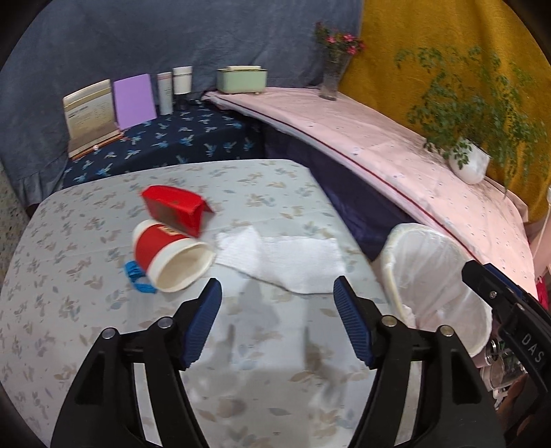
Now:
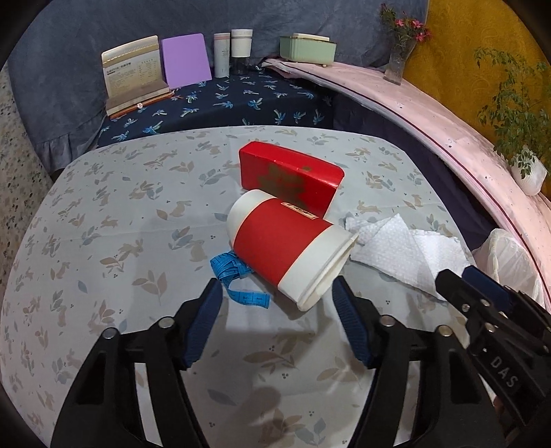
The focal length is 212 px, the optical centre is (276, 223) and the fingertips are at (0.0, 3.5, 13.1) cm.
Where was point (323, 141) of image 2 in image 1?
[222, 173]
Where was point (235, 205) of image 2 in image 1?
[135, 231]
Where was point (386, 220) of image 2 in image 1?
[243, 231]
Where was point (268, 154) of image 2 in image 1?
[154, 194]
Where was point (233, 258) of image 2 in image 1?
[135, 264]
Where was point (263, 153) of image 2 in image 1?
[152, 193]
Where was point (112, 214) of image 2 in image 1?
[73, 241]
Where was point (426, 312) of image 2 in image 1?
[279, 303]
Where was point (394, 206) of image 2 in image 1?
[268, 219]
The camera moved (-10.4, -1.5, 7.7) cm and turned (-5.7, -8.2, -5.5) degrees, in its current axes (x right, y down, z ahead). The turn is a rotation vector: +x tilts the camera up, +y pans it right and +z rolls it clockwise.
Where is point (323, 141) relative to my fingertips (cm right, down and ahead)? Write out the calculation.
Same point in image 1: (222, 173)
Lens distortion: too large to triangulate
Depth ≈ 29.1 cm
Right of the camera ≈ 7.0 cm
Down from the camera ≈ -12.1 cm
Offset = (right, down, depth) - fingertips = (7.0, -12.1, 29.1) - (0.0, 3.5, 13.1) = (7.0, -15.6, 16.0) cm
Between the fingers? no
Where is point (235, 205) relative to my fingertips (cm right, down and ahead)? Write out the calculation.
Same point in image 1: (135, 231)
Lens distortion: too large to triangulate
Depth ≈ 15.4 cm
Right of the camera = (x - centre x) × depth / focal length = (235 - 276) × 15.4 / 212 = -3.0 cm
Down from the camera = (y - centre y) × depth / focal length = (205 - 223) × 15.4 / 212 = -1.3 cm
Offset = (right, down, depth) - fingertips = (-3.0, -1.3, 15.4) - (0.0, 3.5, 13.1) = (-3.0, -4.8, 2.3) cm
Between the fingers? no
